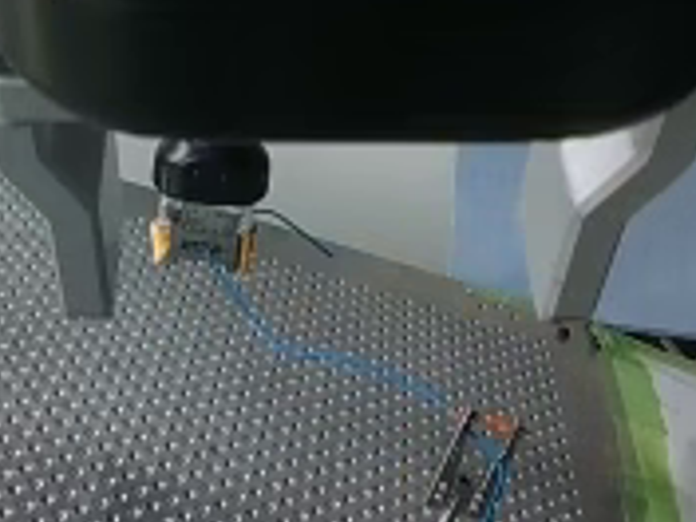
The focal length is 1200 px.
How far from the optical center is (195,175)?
73.2cm

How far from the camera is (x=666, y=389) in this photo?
1.04 meters

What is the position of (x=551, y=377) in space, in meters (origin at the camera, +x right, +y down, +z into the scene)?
(0.164, 0.094, 0.996)

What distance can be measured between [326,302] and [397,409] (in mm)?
135

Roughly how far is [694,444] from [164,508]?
1.514ft

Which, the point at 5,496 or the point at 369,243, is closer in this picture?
the point at 5,496

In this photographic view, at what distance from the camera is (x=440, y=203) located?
4.986 feet

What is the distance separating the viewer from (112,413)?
777 millimetres

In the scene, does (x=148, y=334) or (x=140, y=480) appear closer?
(x=140, y=480)

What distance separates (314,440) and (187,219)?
0.18m

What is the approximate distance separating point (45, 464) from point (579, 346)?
51.5 cm

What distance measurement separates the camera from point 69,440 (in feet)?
2.43

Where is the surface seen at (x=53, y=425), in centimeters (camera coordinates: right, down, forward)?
(-18.6, 10.4, 75.0)

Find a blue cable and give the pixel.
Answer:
(338, 357)

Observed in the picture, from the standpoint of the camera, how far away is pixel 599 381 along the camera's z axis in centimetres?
101.6

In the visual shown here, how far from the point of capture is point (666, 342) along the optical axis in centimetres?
117.6

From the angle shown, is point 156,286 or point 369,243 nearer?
point 156,286

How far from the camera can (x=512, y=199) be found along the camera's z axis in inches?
49.17
